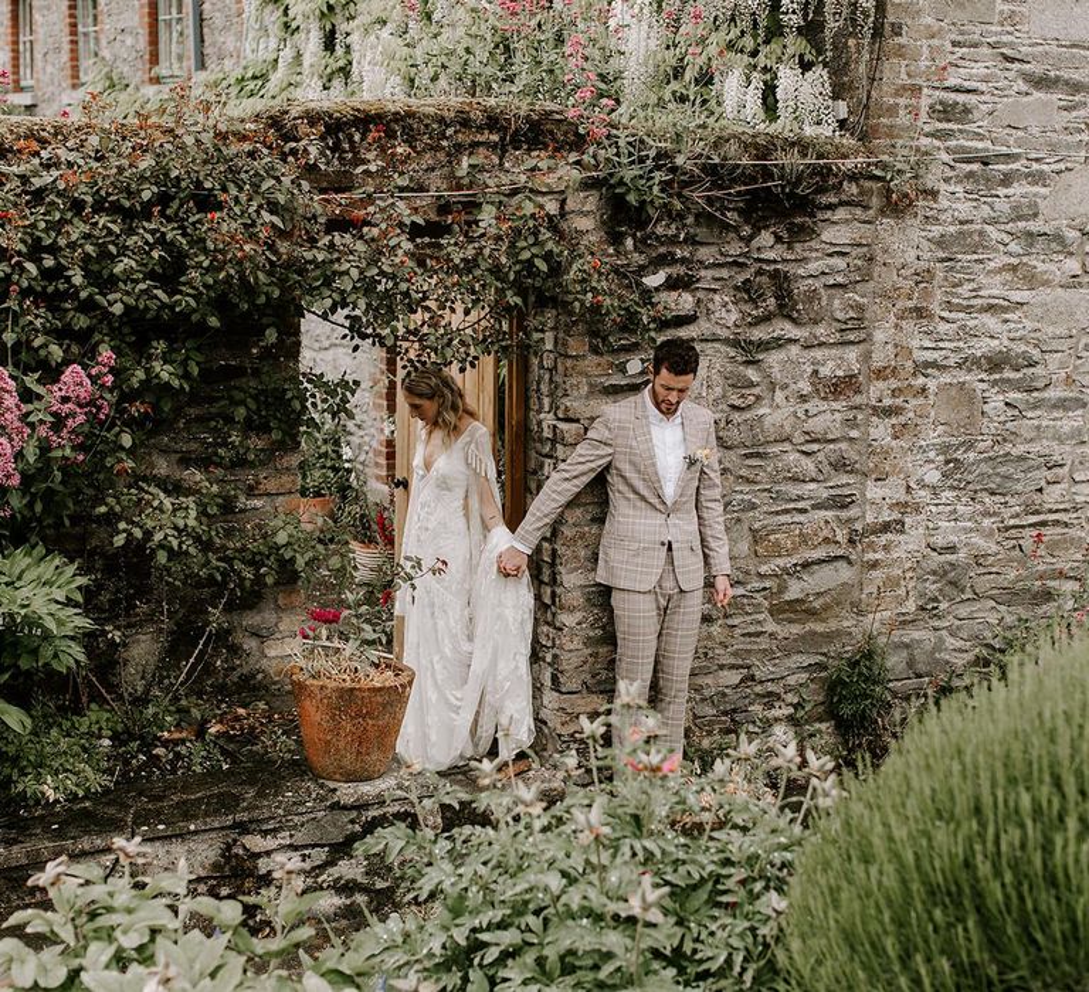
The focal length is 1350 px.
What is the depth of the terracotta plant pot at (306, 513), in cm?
617.6
